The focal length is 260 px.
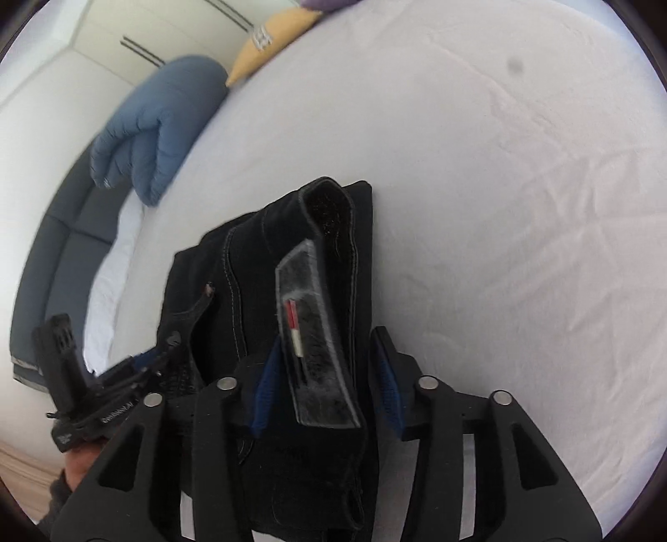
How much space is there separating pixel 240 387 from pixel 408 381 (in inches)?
2.18

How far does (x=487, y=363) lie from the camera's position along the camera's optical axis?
0.094m

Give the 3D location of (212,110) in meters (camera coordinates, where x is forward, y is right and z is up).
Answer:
(0.749, -0.474, 0.635)

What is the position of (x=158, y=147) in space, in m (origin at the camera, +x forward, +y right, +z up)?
(0.603, -0.574, 0.414)

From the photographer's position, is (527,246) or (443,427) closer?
(443,427)

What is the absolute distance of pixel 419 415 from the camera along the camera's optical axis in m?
0.067

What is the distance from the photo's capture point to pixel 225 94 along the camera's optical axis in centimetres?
81.7

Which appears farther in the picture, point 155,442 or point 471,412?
point 471,412

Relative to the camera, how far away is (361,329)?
0.121m

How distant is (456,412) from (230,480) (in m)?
0.062

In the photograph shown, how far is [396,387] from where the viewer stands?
0.253 ft

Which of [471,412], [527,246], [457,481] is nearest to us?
[457,481]

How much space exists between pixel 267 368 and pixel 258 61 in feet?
2.876

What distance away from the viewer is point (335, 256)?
134 mm

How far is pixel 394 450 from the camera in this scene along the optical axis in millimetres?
103

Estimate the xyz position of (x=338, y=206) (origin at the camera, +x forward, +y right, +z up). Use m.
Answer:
(0.133, 0.000, 0.037)

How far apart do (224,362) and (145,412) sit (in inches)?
4.64

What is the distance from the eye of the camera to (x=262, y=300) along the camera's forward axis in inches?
5.87

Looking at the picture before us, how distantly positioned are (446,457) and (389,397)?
3.3cm

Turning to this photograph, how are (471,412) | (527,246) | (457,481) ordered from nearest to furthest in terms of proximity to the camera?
(457,481)
(471,412)
(527,246)

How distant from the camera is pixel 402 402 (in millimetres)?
71

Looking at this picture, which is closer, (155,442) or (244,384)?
(155,442)

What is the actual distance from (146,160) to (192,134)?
198 millimetres
